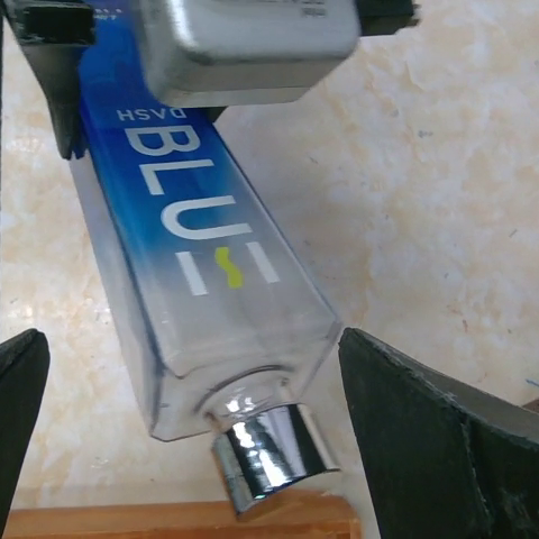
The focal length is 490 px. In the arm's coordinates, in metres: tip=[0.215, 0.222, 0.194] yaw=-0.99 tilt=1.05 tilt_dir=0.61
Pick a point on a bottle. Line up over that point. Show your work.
Bottle: pixel (228, 325)
Spot straight below the gripper: (194, 339)
Offset right in the picture ≈ 0.010 m
Offset up in the picture ≈ 0.004 m
Picture right, in the arm's axes = (cos(yaw), sin(yaw)) = (cos(-0.99), sin(-0.99)) = (0.549, -0.836)
Picture up, in the arm's axes = (-sin(yaw), cos(yaw)) = (0.836, 0.549)
Move = offset right × picture right + offset up × picture up = 0.010 × (0.549, -0.836) + 0.004 × (0.836, 0.549) = (0.009, -0.006) m
New position = tip + move = (0.215, 0.222) + (0.009, -0.006) = (0.224, 0.216) m
Length of the move = √(0.009² + (-0.006)²) = 0.011 m
Lined up to begin with (within 0.02 m)? 0.011 < 0.02, so yes
